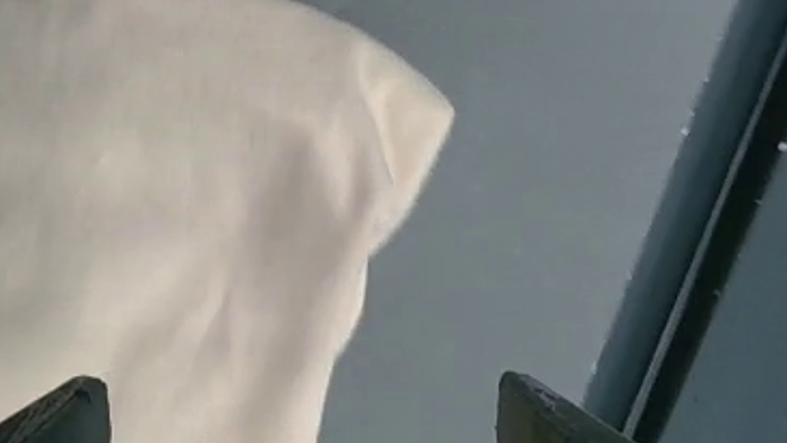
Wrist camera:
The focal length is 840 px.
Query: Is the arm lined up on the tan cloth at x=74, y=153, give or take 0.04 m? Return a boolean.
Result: false
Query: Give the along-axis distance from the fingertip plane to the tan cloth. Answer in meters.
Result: 0.106 m
